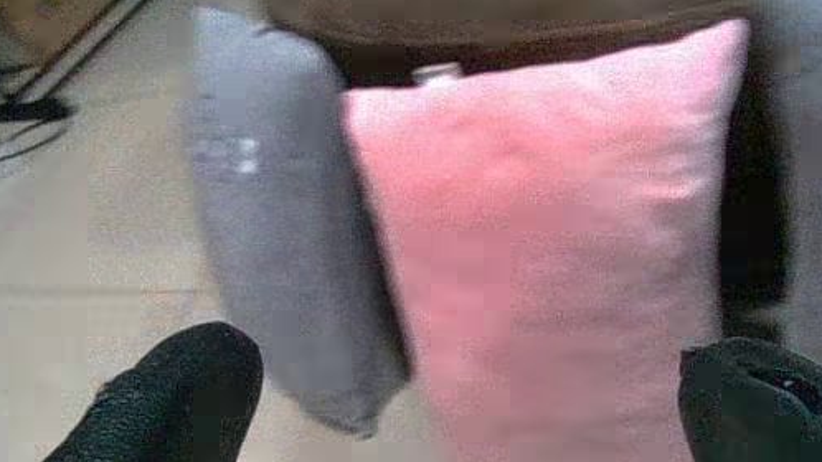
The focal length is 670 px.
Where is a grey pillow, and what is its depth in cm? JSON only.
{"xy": [281, 203], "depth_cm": 56.8}
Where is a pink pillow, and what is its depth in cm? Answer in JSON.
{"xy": [545, 195], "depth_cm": 44.4}
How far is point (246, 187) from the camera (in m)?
0.567
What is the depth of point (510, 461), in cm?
59.1
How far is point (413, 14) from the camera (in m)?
0.514
